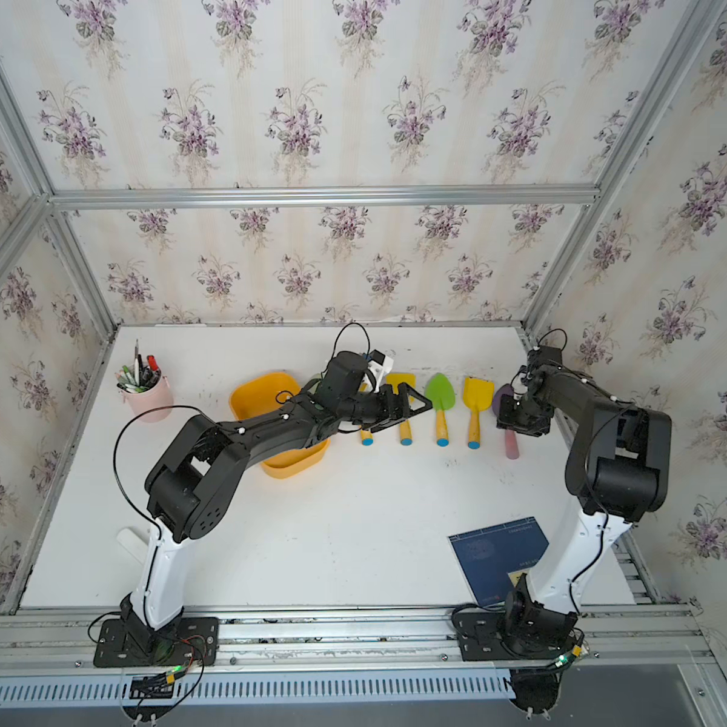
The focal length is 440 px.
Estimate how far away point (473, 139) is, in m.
0.907
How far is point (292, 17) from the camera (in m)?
0.756
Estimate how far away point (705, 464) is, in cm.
77.1
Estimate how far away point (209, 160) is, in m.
0.935
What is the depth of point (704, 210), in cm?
77.3
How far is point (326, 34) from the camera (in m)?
0.779
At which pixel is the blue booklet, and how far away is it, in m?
(484, 557), 0.835 m
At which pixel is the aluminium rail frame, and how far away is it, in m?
(345, 661), 0.739 m
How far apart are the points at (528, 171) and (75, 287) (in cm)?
109.4
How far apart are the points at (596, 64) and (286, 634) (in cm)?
116.0
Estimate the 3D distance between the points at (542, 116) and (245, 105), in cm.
58.5
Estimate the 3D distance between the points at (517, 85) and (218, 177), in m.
0.613
